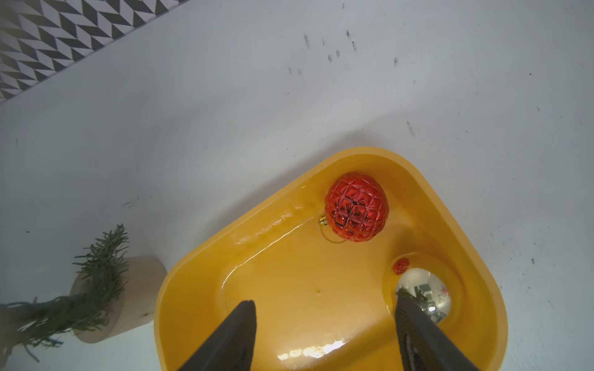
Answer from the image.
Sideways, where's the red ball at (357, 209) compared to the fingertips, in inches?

right by 1.4in

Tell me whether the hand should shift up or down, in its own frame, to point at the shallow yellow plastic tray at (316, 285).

down

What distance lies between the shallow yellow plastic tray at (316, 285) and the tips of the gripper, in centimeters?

11.8cm

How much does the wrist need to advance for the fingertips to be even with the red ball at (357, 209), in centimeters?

8.1cm

